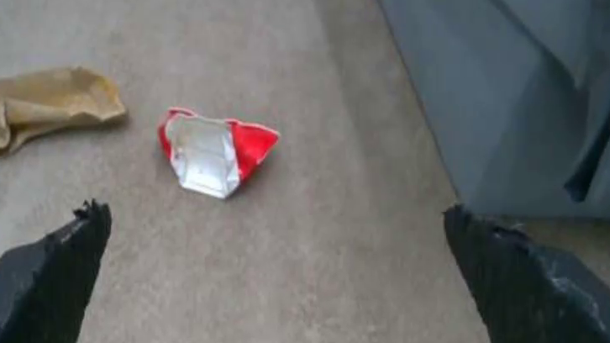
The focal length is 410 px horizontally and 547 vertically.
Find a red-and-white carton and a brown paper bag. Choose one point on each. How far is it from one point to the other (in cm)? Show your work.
Red-and-white carton: pixel (215, 151), depth ≈ 49.9 cm
Brown paper bag: pixel (52, 105), depth ≈ 54.7 cm
Difference in the image plane ≈ 23.0 cm
Depth difference = 54.7 − 49.9 = 4.8 cm
Distance = √(difference in the image plane² + depth difference²) = √(23.0² + 4.8²) = 23.5 cm
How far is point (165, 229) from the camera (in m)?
0.484
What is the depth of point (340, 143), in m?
0.580
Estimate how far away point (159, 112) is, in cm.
60.5
